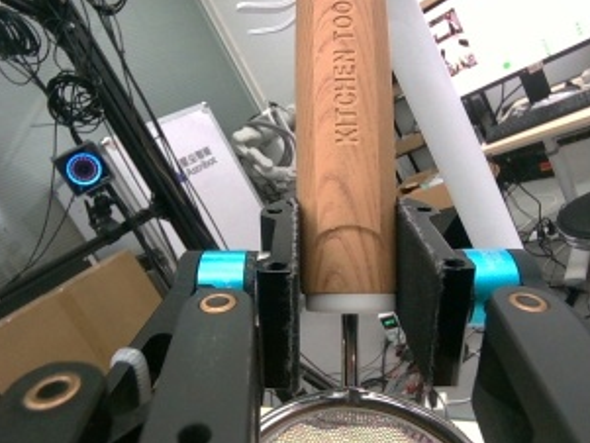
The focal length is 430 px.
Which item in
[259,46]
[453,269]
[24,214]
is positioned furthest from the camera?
[259,46]

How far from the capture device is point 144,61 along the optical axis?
123.70 inches

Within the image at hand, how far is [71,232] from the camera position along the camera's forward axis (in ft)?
9.09

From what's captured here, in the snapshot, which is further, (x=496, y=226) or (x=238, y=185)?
(x=238, y=185)

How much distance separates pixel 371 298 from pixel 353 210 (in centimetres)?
2.1

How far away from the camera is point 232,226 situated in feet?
8.45

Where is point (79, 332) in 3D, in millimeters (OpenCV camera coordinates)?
(-978, 502, 1936)

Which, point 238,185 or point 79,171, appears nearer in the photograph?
point 79,171

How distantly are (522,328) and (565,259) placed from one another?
1.91 meters

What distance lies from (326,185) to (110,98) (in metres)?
1.50

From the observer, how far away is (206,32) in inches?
141.79

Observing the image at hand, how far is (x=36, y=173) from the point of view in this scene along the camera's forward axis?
110.21 inches

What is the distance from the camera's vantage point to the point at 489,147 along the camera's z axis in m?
1.34

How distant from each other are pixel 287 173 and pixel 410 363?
5.741 ft

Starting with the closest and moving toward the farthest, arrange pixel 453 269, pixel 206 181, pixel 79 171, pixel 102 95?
pixel 453 269 < pixel 79 171 < pixel 102 95 < pixel 206 181

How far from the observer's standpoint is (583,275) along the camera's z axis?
141.5 centimetres

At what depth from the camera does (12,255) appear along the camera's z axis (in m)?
2.63

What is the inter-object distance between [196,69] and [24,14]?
2215 millimetres

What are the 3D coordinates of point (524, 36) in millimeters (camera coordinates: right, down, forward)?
(744, -602, 1359)

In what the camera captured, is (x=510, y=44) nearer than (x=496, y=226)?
No

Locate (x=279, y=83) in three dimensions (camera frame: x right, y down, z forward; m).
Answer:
(-0.133, -1.172, 3.603)

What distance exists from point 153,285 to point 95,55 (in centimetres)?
125.3

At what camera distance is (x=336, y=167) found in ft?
0.35
